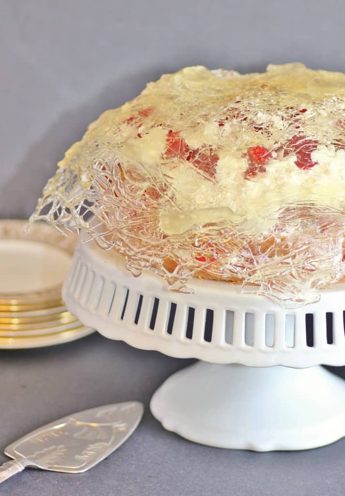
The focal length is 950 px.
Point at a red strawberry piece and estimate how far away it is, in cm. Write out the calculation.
Position in the image: (301, 150)
Edges: (291, 138), (312, 166)
Span in the image = √((312 − 291)² + (166 − 138)²) = 35 px
True span ≈ 2.5 cm
Distance from the camera = focal length × true span / span in the image = 950 × 2.5 / 35 = 67.9 cm
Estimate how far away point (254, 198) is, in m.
0.643
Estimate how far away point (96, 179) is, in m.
0.704
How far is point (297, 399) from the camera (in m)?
0.753
